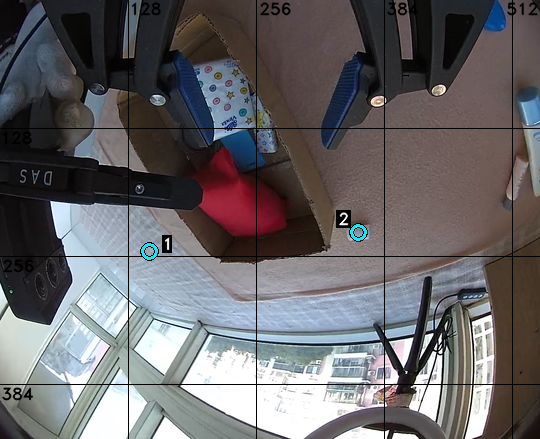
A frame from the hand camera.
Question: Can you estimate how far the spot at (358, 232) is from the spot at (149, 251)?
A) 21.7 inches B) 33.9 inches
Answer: A

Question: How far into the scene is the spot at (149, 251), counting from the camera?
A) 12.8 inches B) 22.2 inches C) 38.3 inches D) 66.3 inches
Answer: B

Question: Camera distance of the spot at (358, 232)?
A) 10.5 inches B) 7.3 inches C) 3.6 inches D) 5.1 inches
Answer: A

